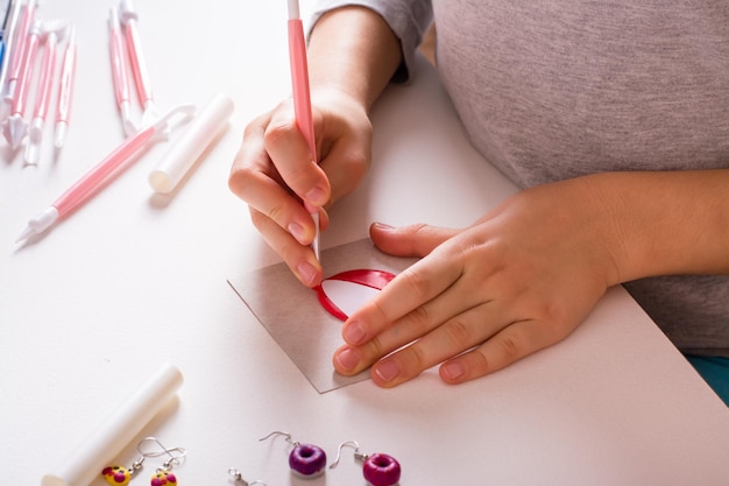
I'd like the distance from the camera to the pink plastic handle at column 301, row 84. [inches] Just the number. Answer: 28.6
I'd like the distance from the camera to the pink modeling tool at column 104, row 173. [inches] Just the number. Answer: 33.2
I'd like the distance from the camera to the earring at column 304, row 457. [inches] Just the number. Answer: 25.2
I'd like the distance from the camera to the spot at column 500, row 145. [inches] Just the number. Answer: 32.8
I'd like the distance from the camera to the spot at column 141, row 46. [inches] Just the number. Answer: 38.4
